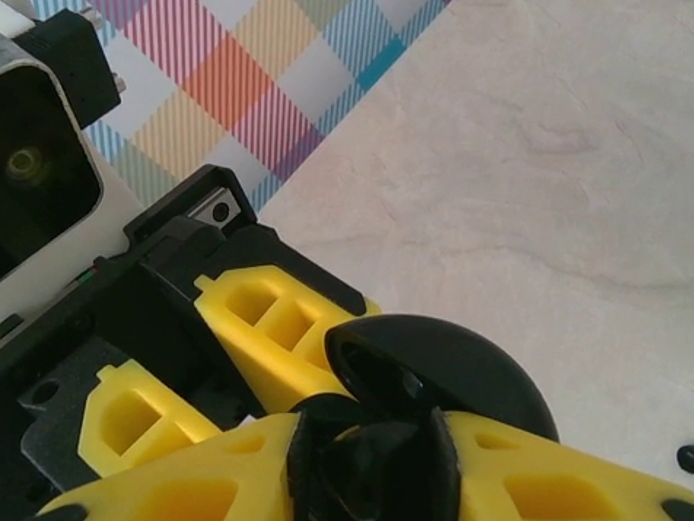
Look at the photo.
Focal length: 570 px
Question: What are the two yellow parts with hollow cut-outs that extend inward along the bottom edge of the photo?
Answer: Gripper fingers

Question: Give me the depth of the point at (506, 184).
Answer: Roughly 53.6 cm from the viewpoint.

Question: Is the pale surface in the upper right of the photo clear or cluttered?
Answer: Clear

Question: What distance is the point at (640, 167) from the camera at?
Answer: That's 46.7 cm.

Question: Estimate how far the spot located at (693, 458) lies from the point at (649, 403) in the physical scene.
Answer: Roughly 4.1 cm.

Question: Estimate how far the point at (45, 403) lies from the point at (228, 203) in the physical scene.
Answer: Around 6.8 cm.

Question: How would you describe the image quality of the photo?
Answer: The image is somewhat soft and grainy, although the main shapes remain clearly discernible.

